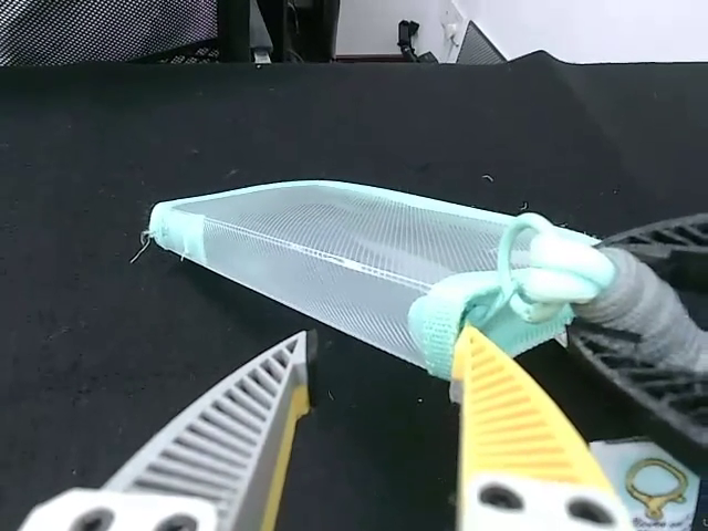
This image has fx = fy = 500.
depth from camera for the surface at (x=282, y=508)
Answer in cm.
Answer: ~21.8 centimeters
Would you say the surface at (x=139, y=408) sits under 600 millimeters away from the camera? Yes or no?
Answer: yes
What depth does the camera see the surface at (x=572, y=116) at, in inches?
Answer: ~17.2 inches
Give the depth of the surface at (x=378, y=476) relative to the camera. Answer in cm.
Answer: ~23.0 centimeters
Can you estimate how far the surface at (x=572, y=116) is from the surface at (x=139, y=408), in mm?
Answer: ~405 millimeters
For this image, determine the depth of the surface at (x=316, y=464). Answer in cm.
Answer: ~23.0 centimeters
